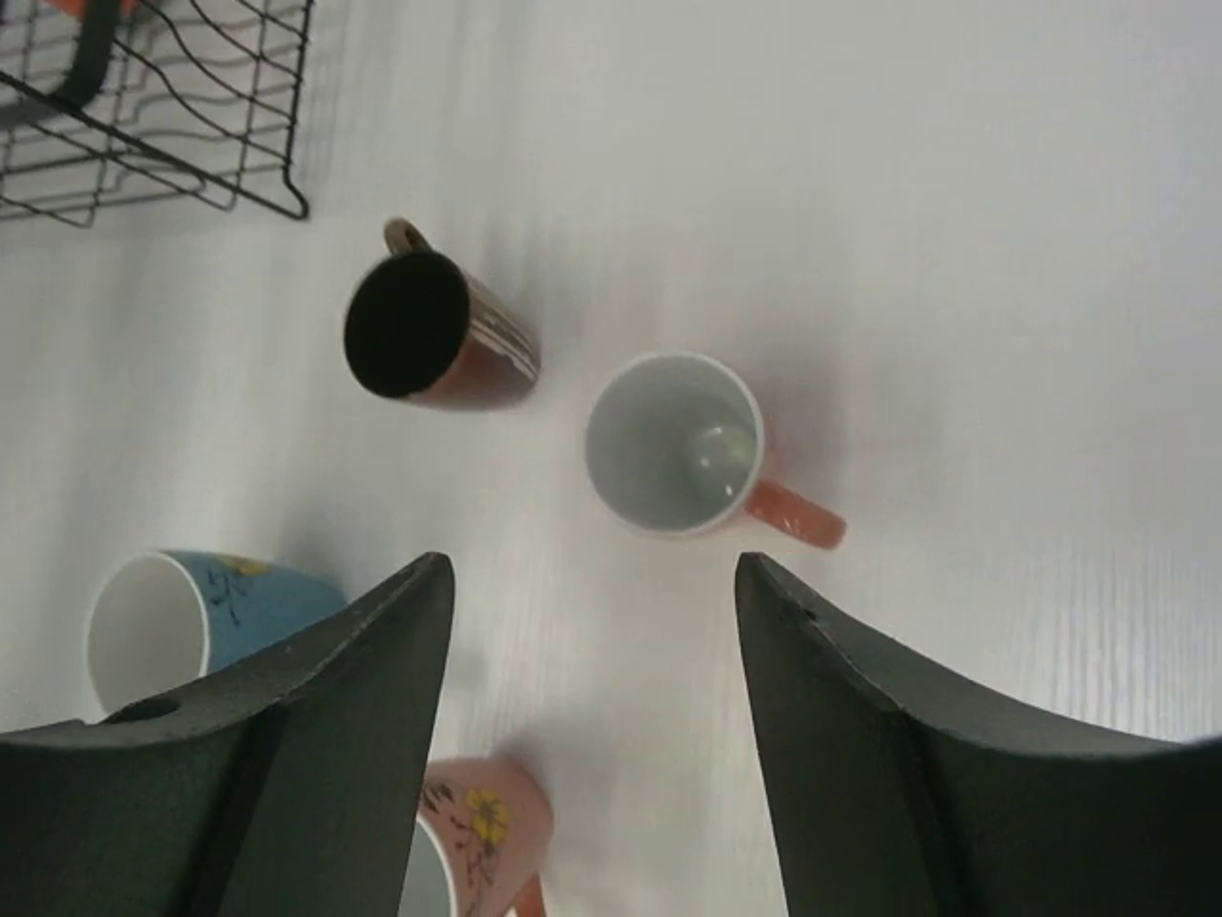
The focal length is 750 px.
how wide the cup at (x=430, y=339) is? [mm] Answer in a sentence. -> The breadth of the cup at (x=430, y=339) is about 86 mm.
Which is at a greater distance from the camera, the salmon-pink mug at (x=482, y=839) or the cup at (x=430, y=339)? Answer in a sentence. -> Of the pair the salmon-pink mug at (x=482, y=839) and the cup at (x=430, y=339), the one farther out is the cup.
